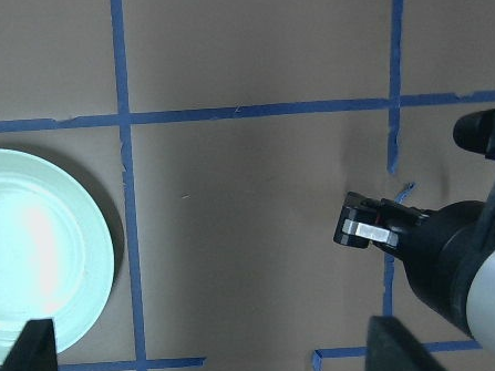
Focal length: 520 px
Measured from the fingertips, the plate located at (2, 241) is 358 mm away.
